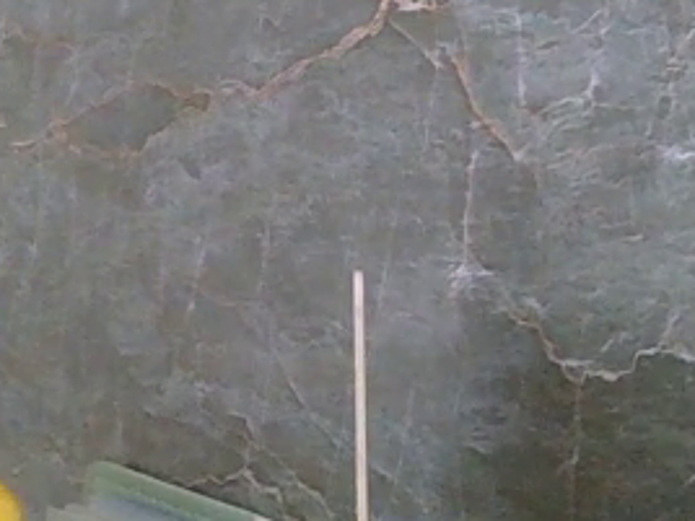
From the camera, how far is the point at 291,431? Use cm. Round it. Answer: The point at 291,431 sits about 18 cm away.
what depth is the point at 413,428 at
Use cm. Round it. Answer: About 16 cm.
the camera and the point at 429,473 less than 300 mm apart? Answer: Yes.
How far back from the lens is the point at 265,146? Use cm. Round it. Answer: 20 cm from the camera.
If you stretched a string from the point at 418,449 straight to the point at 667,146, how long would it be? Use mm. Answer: It's about 61 mm.
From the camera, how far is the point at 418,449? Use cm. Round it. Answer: About 16 cm.
